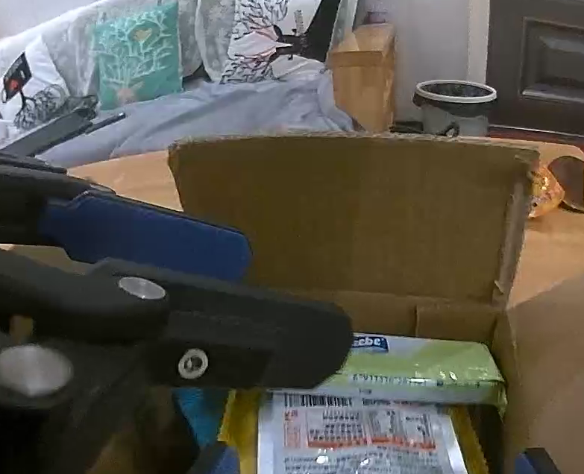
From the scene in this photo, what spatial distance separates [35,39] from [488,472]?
2314 millimetres

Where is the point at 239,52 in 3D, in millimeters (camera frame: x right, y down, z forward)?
(-209, -676, 1577)

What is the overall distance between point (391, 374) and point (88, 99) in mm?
1927

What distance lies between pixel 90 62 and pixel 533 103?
1.93 meters

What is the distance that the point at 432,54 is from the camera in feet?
5.42

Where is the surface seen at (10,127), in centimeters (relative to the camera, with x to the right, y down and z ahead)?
(-128.0, -55.6, 177.0)

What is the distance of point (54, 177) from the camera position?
11.2 centimetres

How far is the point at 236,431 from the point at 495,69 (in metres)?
2.06

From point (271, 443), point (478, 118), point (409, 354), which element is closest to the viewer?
point (271, 443)

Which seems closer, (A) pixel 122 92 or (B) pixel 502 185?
(B) pixel 502 185

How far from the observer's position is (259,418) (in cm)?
14.8

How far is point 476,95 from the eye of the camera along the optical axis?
1.54m

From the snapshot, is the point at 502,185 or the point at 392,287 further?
the point at 392,287

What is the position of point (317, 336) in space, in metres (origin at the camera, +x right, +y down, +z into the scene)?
(0.005, 0.020, 0.091)

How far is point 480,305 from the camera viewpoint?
0.574ft

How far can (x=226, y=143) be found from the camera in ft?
0.54

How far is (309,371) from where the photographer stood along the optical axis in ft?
0.30

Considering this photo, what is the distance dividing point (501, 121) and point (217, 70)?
1263 mm

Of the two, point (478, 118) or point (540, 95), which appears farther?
point (540, 95)

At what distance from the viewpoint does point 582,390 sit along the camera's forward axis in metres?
0.12

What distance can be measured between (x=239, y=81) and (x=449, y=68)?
802mm

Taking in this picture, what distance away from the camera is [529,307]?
0.524 feet

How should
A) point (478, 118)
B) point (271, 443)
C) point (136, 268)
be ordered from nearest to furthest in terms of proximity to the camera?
point (136, 268)
point (271, 443)
point (478, 118)
